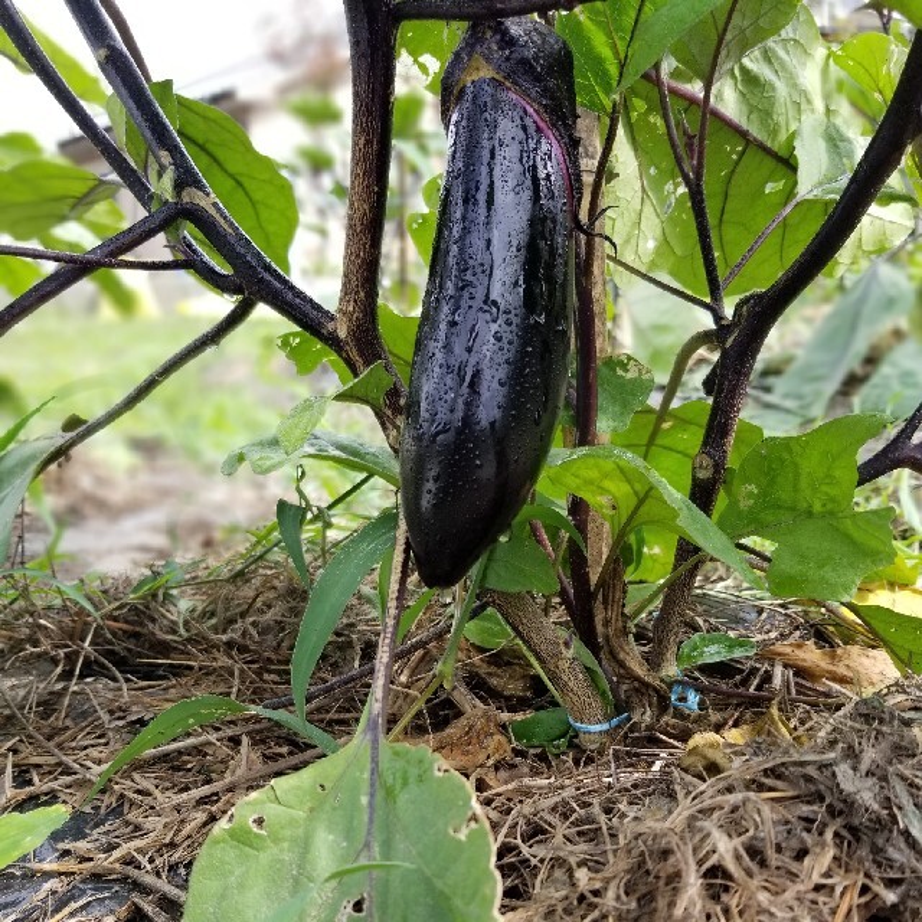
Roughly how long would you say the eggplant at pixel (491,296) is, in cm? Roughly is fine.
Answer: 19 centimetres end to end.
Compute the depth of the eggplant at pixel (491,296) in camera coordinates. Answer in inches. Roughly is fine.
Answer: It's roughly 18 inches from the lens.
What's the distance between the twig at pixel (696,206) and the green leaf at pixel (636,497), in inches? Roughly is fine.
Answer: Roughly 4 inches in a straight line.
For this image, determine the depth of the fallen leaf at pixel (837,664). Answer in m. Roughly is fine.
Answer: Roughly 0.60 metres.
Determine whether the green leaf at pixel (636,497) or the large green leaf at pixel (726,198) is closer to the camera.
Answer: Should be the green leaf.
